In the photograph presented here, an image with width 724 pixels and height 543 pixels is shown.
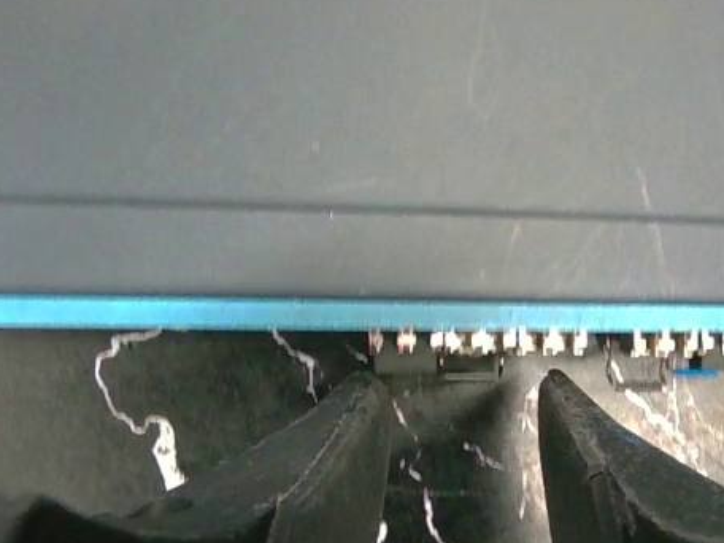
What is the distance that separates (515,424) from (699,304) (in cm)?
5.8

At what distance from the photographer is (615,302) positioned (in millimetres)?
120

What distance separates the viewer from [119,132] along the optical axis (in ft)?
0.403

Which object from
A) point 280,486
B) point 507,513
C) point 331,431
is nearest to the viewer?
point 280,486

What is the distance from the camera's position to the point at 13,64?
12.4 centimetres

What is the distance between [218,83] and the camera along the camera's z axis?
12.3 centimetres

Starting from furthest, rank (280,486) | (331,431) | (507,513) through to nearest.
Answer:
1. (507,513)
2. (331,431)
3. (280,486)

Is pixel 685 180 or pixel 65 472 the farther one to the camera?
pixel 65 472

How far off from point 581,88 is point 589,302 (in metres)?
0.039

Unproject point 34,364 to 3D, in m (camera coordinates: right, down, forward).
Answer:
(-0.071, 0.021, 0.164)

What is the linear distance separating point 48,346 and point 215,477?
0.292 feet

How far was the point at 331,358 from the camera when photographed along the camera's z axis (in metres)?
0.163

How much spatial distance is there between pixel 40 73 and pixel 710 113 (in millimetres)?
118

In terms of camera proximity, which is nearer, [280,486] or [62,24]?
[280,486]

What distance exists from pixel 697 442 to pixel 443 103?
0.356ft

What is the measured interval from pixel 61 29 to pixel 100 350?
71mm

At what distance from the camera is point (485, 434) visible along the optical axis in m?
0.162

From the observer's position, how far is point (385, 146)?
0.122 m

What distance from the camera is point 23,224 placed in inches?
4.80

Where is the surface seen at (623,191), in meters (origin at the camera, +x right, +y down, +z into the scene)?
(0.048, -0.015, 0.122)

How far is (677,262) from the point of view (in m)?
0.121

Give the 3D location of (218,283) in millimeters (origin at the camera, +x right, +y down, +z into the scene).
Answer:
(-23, 2, 121)

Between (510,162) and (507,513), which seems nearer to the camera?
(510,162)
